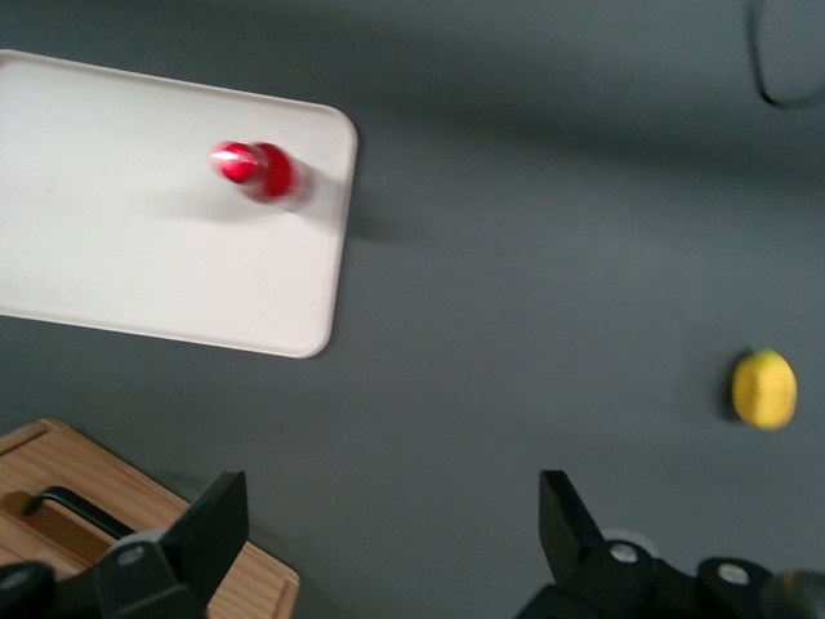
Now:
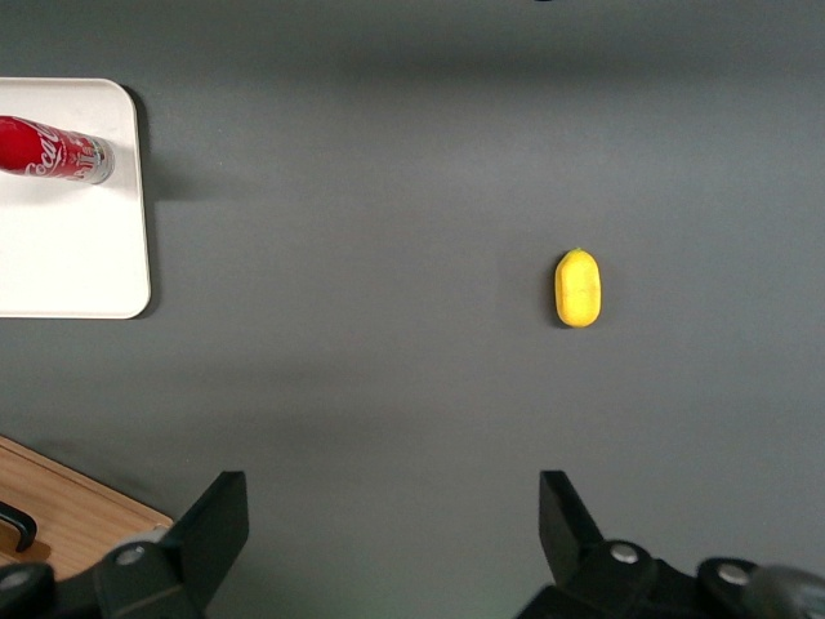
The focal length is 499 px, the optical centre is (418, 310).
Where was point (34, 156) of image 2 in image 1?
[282, 188]
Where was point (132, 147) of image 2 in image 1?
[339, 179]
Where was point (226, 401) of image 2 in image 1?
[382, 456]
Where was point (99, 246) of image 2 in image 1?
[280, 277]
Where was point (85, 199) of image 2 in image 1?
[275, 225]
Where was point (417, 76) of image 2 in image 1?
[642, 157]
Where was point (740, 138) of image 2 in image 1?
out of view
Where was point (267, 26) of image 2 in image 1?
[504, 81]
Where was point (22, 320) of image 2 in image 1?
[177, 343]
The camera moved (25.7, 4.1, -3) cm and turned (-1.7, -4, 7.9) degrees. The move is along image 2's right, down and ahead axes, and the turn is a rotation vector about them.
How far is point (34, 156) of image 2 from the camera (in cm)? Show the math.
Same point in image 1: (282, 188)
Lens distortion: small
Without the rotation = (282, 188) rotated by (1.7, 4, -7.9) degrees = (302, 192)
Parallax in x = 302 - 34 = 268 px
Pixels from centre = 302 - 418 = -116 px
Depth = (focal length * move right - pixels from centre * move ahead) / parallax = (499 * 25.7 - (-116) * (-3)) / 268 = (12824.3 - 348) / 268 = 12476.3 / 268 = 46.6 cm
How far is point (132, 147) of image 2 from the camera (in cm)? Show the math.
Same point in image 1: (339, 179)
Lens distortion: small
Without the rotation = (339, 179) rotated by (1.7, 4, -7.9) degrees = (356, 174)
Parallax in x = 356 - 132 = 224 px
Pixels from centre = 356 - 418 = -62 px
Depth = (focal length * move right - pixels from centre * move ahead) / parallax = (499 * 25.7 - (-62) * (-3)) / 224 = (12824.3 - 186) / 224 = 12638.3 / 224 = 56.4 cm
